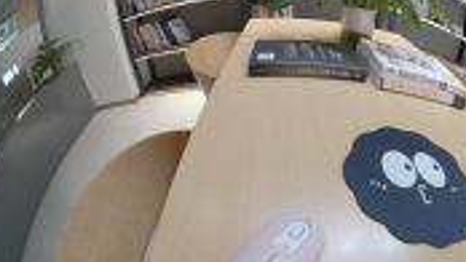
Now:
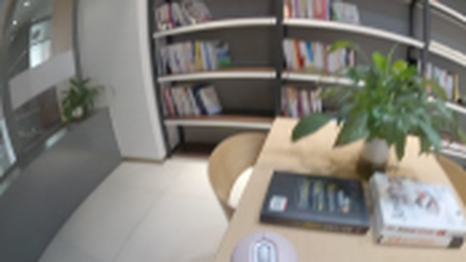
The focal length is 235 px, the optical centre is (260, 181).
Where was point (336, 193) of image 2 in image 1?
[325, 49]
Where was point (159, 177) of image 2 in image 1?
[135, 114]
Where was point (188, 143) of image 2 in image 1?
[161, 77]
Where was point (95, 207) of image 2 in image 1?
[75, 160]
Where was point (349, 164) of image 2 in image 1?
[333, 39]
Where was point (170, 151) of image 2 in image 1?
[143, 88]
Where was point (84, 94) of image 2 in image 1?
[52, 55]
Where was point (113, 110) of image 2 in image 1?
[83, 62]
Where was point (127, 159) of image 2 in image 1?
[101, 107]
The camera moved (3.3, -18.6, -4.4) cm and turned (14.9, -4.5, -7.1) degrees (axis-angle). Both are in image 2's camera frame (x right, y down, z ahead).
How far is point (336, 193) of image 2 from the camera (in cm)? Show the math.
Same point in image 1: (325, 49)
Lens distortion: too large to triangulate
Depth: about 56.0 cm
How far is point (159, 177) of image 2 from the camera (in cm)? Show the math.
Same point in image 1: (135, 114)
Lens distortion: too large to triangulate
Depth: about 208.9 cm
